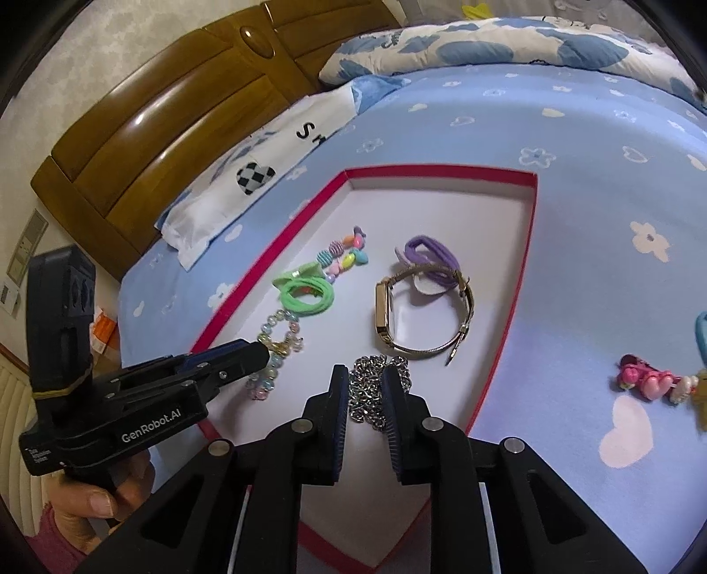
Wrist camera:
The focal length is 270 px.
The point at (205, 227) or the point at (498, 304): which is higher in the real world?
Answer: the point at (205, 227)
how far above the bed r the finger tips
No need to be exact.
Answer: approximately 3cm
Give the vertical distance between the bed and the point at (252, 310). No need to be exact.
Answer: approximately 0cm
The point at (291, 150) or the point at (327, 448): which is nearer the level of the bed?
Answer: the point at (291, 150)
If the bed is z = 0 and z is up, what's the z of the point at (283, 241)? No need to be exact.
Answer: approximately 2cm
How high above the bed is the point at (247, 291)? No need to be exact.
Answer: approximately 2cm
